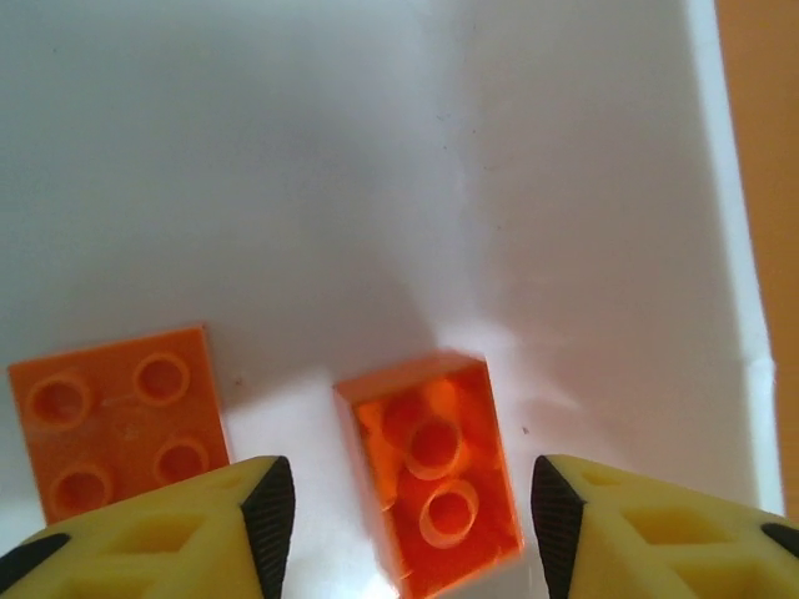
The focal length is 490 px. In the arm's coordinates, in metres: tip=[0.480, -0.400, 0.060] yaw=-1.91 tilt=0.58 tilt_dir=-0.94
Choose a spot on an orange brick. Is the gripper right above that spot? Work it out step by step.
Orange brick: pixel (430, 481)
Where the gripper would land: (401, 467)
Offset right in the picture: about 0.006 m
Offset up in the picture: about -0.004 m
Picture right, in the arm's axes = (cos(yaw), sin(yaw)) = (cos(-1.91), sin(-1.91)) = (-0.333, -0.943)
Picture up, in the arm's axes = (-sin(yaw), cos(yaw)) = (0.943, -0.333)
Move = offset right * picture right + offset up * picture up = 0.006 * (-0.333, -0.943) + (-0.004) * (0.943, -0.333) = (-0.006, -0.004) m
Target = tip + move = (0.480, -0.400) + (-0.006, -0.004) = (0.474, -0.404) m
Length of the move = sqrt((-0.006)^2 + (-0.004)^2) = 0.007 m
Lined up (within 0.02 m)? 0.007 < 0.02, so yes
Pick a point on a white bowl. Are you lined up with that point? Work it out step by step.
White bowl: pixel (376, 150)
Where the gripper would land: (401, 467)
Offset right in the picture: about 0.000 m
Offset up in the picture: about 0.071 m
Picture right, in the arm's axes = (cos(yaw), sin(yaw)) = (cos(-1.91), sin(-1.91)) = (-0.333, -0.943)
Picture up, in the arm's axes = (-sin(yaw), cos(yaw)) = (0.943, -0.333)
Move = offset right * picture right + offset up * picture up = 0.000 * (-0.333, -0.943) + 0.071 * (0.943, -0.333) = (0.067, -0.024) m
Target = tip + move = (0.480, -0.400) + (0.067, -0.024) = (0.547, -0.424) m
Length of the move = sqrt(0.067^2 + (-0.024)^2) = 0.071 m
Lined up (within 0.02 m)? 0.071 >= 0.02, so no
